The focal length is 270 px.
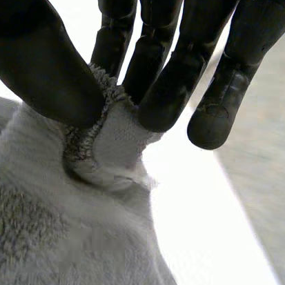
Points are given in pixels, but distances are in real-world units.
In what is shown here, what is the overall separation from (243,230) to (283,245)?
0.098m

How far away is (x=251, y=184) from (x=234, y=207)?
0.096m

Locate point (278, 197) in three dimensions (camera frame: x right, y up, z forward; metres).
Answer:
(0.297, -0.121, 0.609)

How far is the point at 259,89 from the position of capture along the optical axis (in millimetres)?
742

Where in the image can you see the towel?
(104, 133)

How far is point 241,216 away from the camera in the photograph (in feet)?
1.970

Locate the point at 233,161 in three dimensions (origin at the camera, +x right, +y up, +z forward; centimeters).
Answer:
(22.9, -5.0, 70.9)

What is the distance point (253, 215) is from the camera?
627 mm

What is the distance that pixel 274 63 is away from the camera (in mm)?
745

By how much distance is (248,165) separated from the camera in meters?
0.681

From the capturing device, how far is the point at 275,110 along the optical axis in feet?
2.277

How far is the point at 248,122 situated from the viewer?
0.726 metres

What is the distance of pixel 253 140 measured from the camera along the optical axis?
0.699 meters
